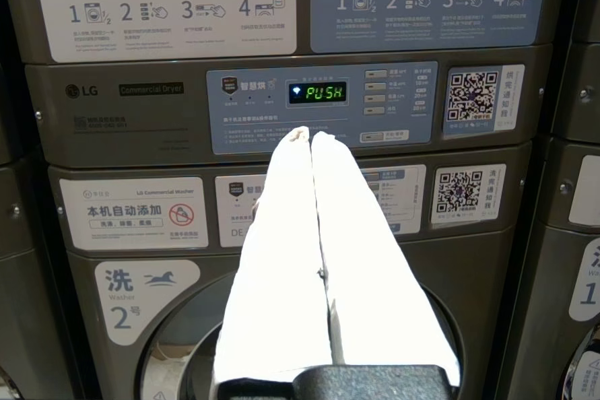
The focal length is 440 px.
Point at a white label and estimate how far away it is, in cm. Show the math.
Pixel: (172, 13)
Endpoints: (43, 18), (295, 9)
Span in pixels = sqrt((295 - 43)^2 + (18 - 9)^2) = 252 px
Real span: about 27.8 cm
Depth = focal length * real span / span in pixels = 440 * 27.8 / 252 = 48.5 cm
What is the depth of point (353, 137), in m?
0.559
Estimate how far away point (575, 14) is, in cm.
56.6
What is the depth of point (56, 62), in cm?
50.9
